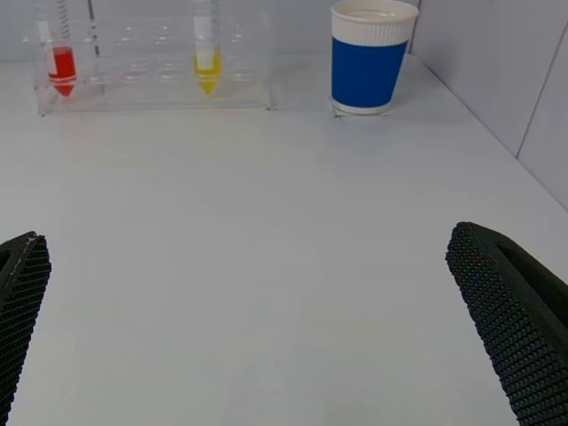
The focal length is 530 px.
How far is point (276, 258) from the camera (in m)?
0.341
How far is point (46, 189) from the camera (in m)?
0.418
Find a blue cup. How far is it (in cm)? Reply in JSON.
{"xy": [371, 22], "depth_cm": 45.4}
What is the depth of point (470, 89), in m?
0.517
